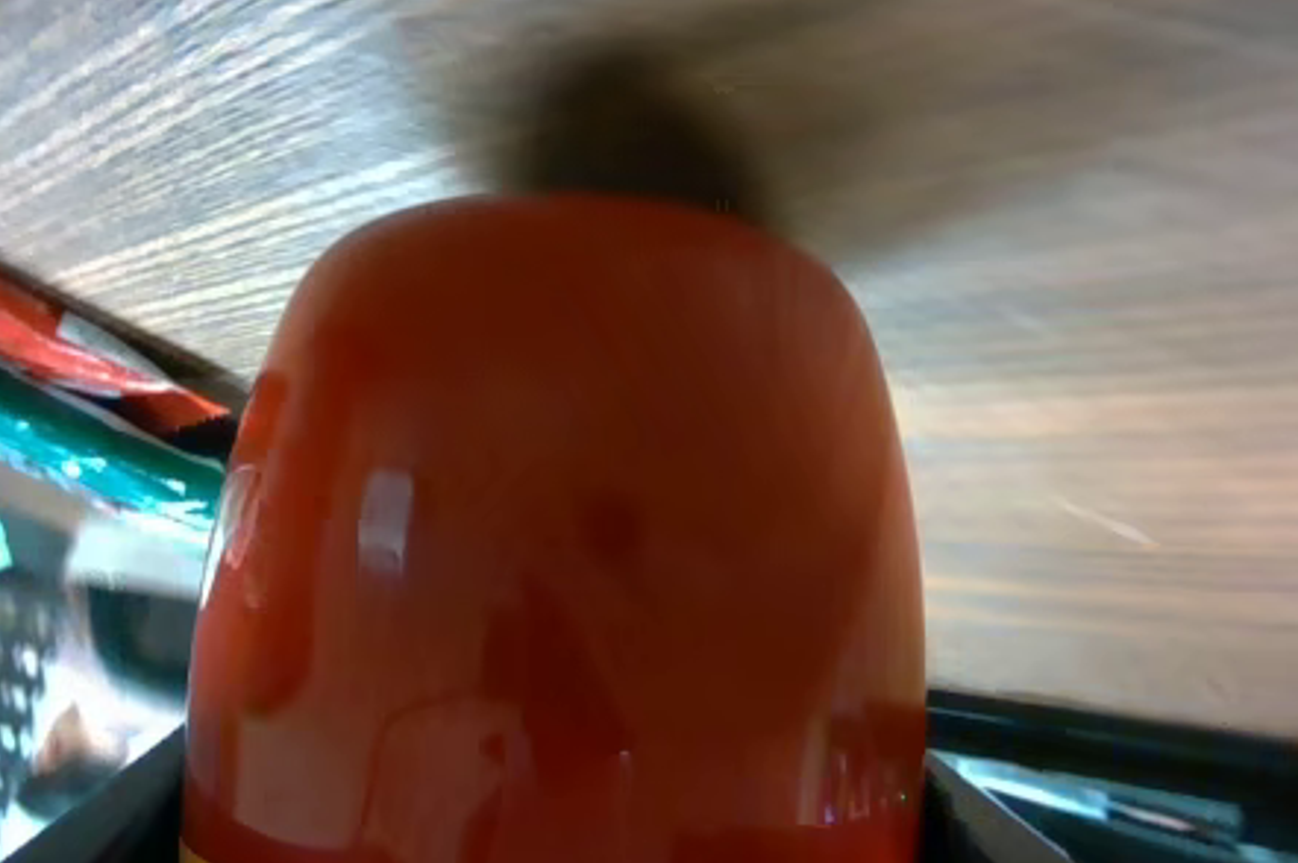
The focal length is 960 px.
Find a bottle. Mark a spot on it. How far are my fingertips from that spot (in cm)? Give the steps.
Where the fingertips would meet: pixel (538, 761), depth ≈ 9.5 cm
Bottle: pixel (559, 661), depth ≈ 6.2 cm
Ahead = object depth − fingertip depth = 6.2 − 9.5 = -3.3 cm
Right of the fingertips ≈ 0.1 cm
Down from the fingertips ≈ -1.8 cm
Distance = √(ahead² + right² + down²) = √((-3.3)² + 0.1² + (-1.8)²) = 3.8 cm
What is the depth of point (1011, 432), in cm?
12.2
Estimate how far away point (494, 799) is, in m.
0.061
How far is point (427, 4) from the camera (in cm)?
7.8
